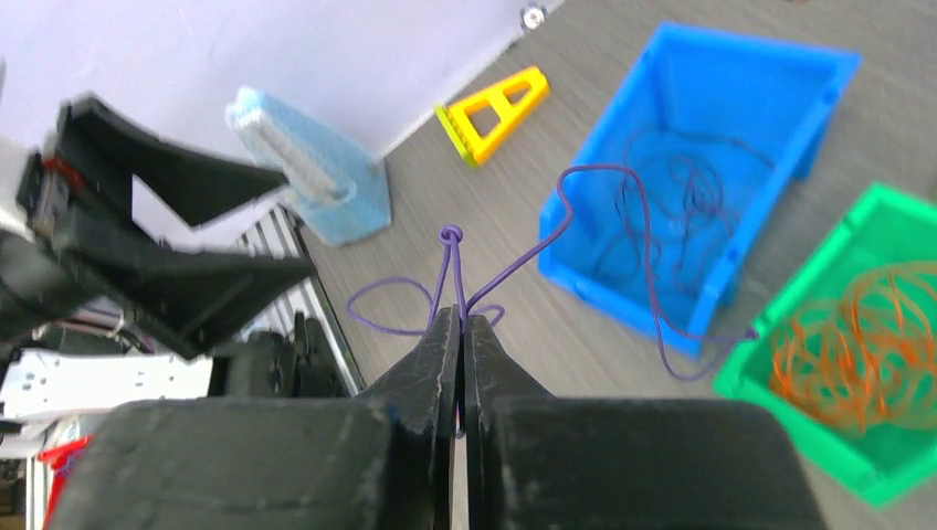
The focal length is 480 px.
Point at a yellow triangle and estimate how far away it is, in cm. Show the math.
Pixel: (528, 82)
Opposite edges: (461, 137), (548, 86)
Apparent span = sqrt((548 - 461)**2 + (137 - 86)**2) = 101 px
Physical span ~ 12.0 cm
Distance = focal length * physical span / apparent span = 480 * 12.0 / 101 = 57.0 cm
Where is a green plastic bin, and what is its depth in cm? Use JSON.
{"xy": [883, 463], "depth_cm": 31.5}
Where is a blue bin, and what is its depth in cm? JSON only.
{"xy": [714, 122], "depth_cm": 46.0}
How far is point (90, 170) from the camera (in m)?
0.254
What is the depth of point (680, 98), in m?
0.457
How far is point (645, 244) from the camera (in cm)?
45.4
